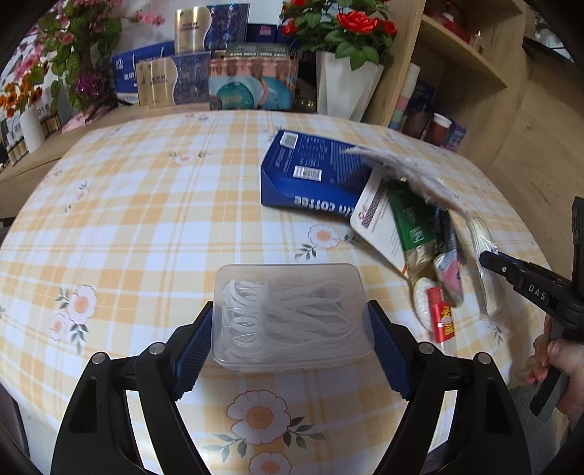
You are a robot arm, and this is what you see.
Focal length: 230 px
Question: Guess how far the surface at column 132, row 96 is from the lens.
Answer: 0.520 meters

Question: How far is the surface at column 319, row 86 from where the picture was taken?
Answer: 0.466 meters

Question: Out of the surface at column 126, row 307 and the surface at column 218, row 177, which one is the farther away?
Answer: the surface at column 218, row 177

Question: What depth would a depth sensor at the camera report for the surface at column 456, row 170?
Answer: 0.434 meters

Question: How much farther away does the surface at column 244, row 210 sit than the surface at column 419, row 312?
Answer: 0.058 meters

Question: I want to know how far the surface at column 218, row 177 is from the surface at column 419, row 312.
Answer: 0.257 meters

